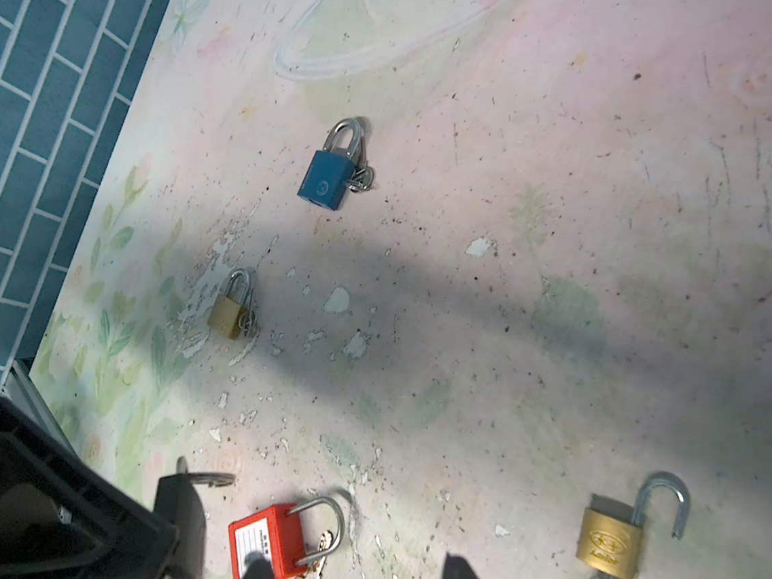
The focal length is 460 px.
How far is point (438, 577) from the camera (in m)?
0.230
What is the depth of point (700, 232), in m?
0.195
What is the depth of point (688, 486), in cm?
17.9
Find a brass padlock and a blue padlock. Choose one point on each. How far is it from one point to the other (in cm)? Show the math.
Brass padlock: at (232, 312), depth ≈ 36.5 cm
Blue padlock: at (336, 171), depth ≈ 32.2 cm
Offset in the image plane ≈ 12.5 cm
Depth offset = 36.5 - 32.2 = 4.3 cm
Distance = sqrt(offset in the image plane^2 + depth offset^2) = sqrt(12.5^2 + 4.3^2) = 13.2 cm
